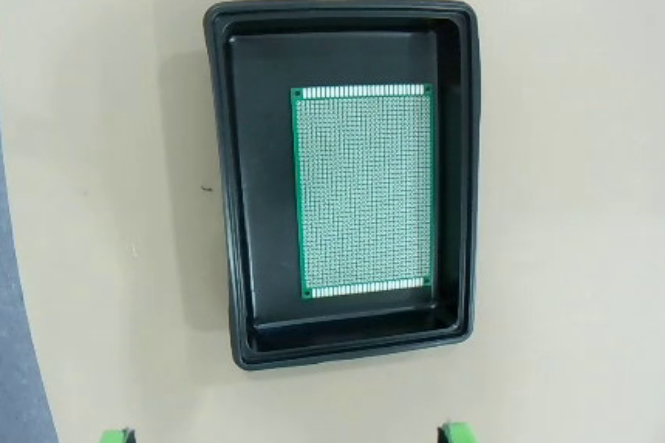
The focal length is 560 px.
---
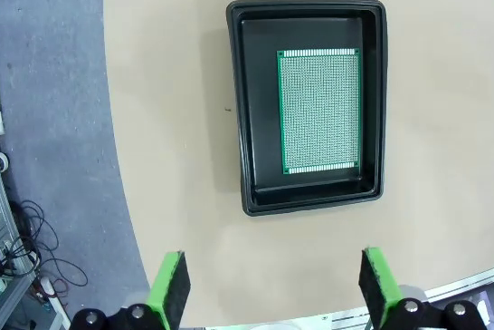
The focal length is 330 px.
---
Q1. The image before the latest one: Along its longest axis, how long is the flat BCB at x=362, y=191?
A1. approximately 120 millimeters

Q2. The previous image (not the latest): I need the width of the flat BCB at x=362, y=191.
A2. approximately 80 millimeters

